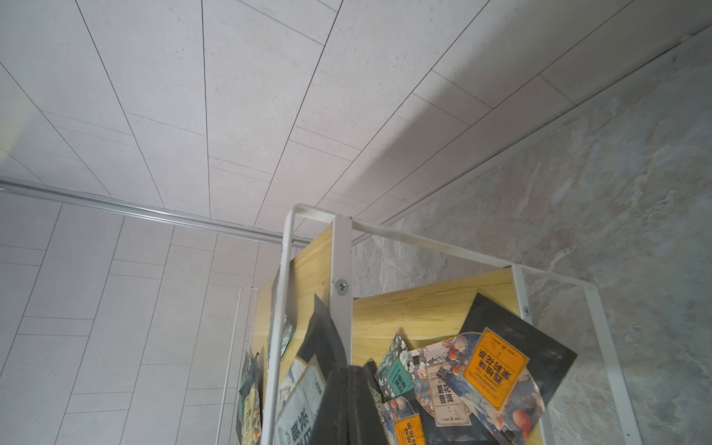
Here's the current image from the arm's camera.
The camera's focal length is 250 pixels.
The spot at 585,411 lies at roughly 27.7 cm from the camera.
Seen from the camera, the spot at 58,31 lies at a depth of 29.6 cm.
Looking at the spot at 98,57 and the spot at 204,419, the one further back is the spot at 204,419.
In this image, the depth of the spot at 405,371 is roughly 31.3 cm.
In this image, the depth of the spot at 337,425 is roughly 6.6 cm.
The estimated depth of the spot at 521,23 from the camera is 26.4 cm.
The spot at 204,419 lies at a distance from the spot at 58,31 of about 80.5 cm.
